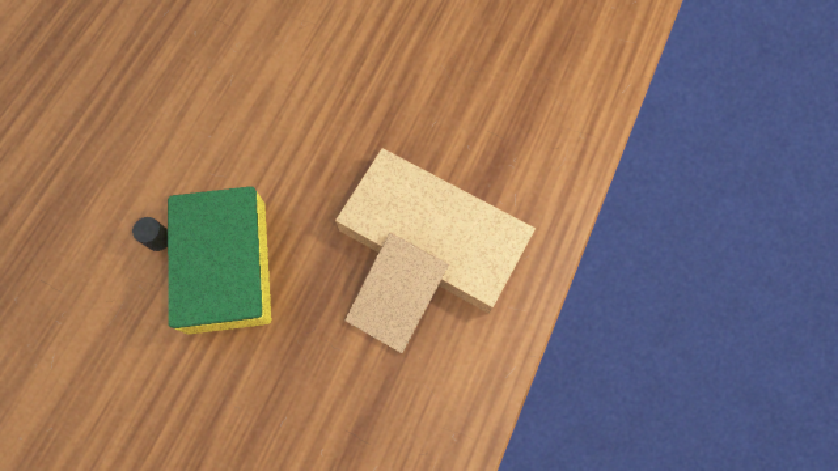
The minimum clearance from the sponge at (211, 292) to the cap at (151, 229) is 1.0 centimeters.
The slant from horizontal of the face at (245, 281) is 0 degrees.
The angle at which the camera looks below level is 72 degrees.
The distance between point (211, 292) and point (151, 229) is 7.2 centimeters.
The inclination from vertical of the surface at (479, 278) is 90 degrees.
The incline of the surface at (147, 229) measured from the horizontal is 0 degrees.
